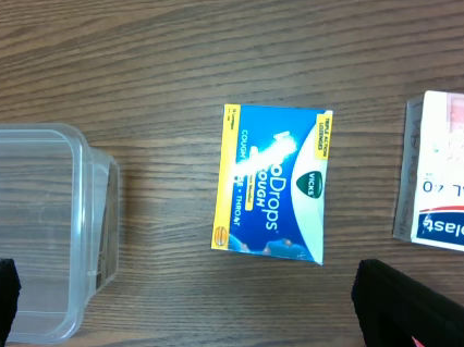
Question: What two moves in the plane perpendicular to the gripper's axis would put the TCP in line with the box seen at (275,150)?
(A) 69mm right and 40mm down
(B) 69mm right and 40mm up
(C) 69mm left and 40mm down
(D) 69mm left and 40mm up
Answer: A

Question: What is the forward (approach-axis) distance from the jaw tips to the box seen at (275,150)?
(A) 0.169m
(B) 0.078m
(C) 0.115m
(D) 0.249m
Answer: A

